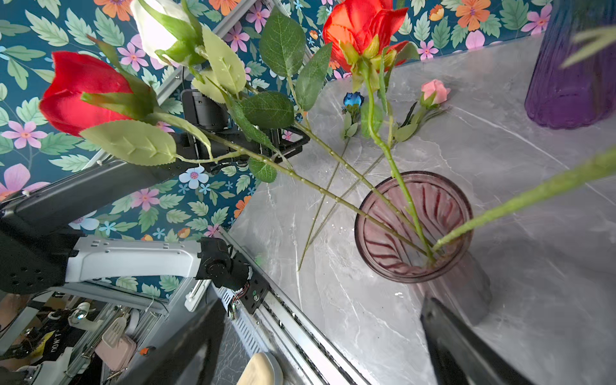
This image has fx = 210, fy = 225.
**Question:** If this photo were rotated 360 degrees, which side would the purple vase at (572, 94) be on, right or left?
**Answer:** right

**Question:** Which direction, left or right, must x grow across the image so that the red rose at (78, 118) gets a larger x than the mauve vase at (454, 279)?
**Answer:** left

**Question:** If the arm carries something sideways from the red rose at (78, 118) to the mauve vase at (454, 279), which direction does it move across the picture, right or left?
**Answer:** right

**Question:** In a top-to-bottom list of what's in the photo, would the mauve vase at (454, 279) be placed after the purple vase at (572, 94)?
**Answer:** yes

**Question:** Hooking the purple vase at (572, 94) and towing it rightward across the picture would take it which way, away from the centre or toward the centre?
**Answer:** away from the centre

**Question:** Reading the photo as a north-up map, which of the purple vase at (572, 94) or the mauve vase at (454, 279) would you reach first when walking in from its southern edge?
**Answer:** the mauve vase

